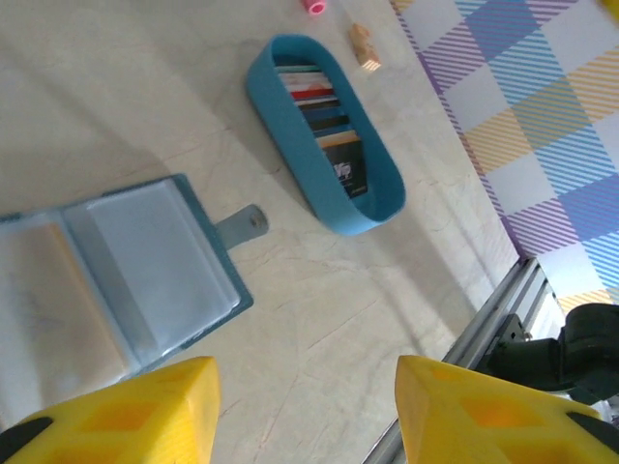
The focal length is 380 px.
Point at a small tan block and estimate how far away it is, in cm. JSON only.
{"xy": [364, 43], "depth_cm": 50.7}
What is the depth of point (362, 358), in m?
0.319
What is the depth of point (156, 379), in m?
0.077
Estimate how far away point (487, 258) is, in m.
0.556
